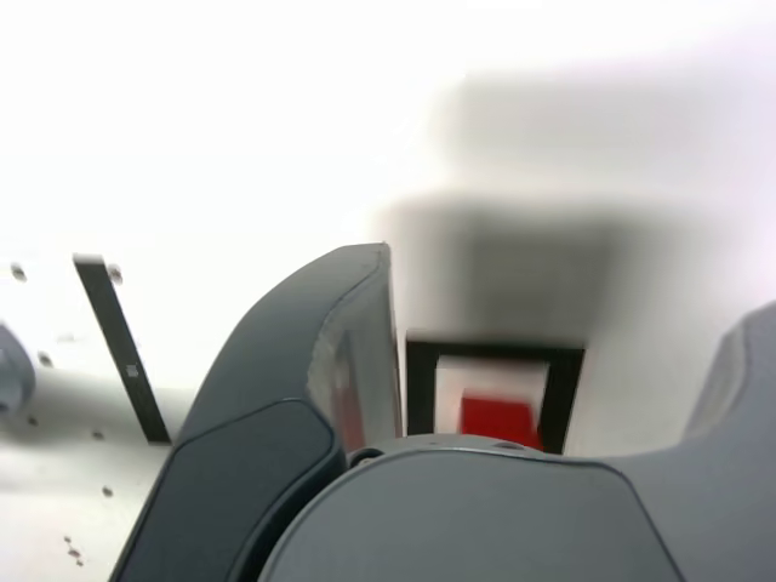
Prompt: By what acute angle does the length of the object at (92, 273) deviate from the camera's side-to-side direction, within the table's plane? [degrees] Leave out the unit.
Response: 87

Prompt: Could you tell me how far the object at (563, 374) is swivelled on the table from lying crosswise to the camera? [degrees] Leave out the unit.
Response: 88

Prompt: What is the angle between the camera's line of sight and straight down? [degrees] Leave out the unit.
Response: 31

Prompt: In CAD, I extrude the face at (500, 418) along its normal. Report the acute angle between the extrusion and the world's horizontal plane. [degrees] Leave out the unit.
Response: 14

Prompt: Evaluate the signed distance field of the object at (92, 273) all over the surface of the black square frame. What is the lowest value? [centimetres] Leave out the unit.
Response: 17.1

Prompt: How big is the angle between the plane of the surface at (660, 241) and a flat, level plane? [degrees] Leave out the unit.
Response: 0

